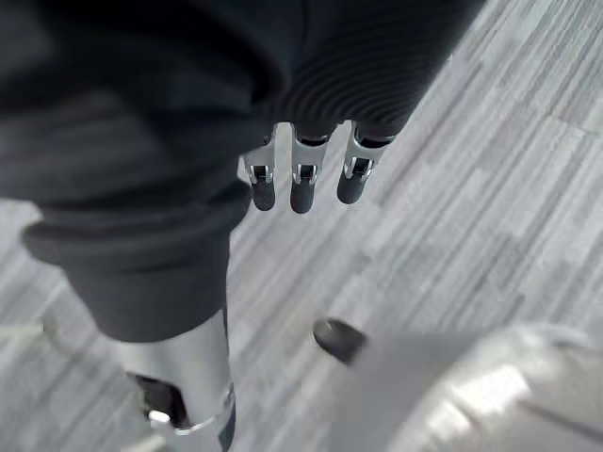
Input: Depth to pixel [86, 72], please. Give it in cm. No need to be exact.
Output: 4 cm.
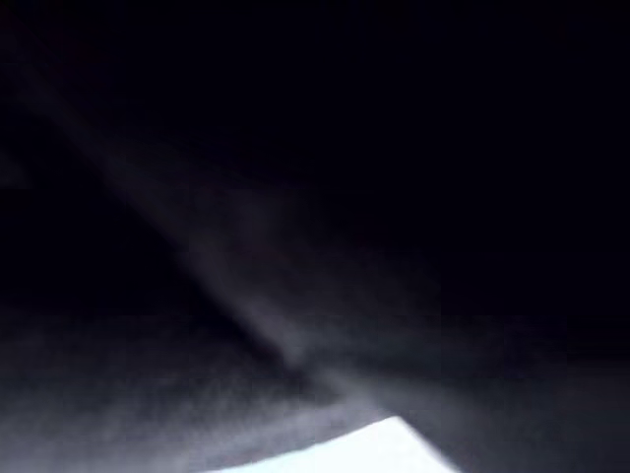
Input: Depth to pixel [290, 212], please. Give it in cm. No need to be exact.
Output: 7 cm.
